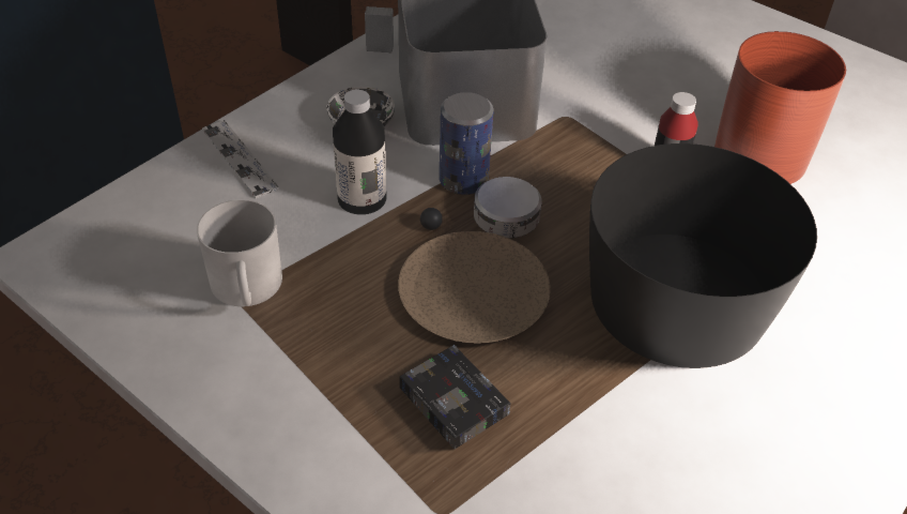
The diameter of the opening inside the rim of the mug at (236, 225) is 8 centimetres.
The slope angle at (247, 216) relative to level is 89°.
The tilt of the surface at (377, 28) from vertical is 0°.
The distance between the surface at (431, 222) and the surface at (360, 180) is 10 centimetres.
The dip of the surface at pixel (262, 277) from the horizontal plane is 89°.
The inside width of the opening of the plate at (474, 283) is 18 centimetres.
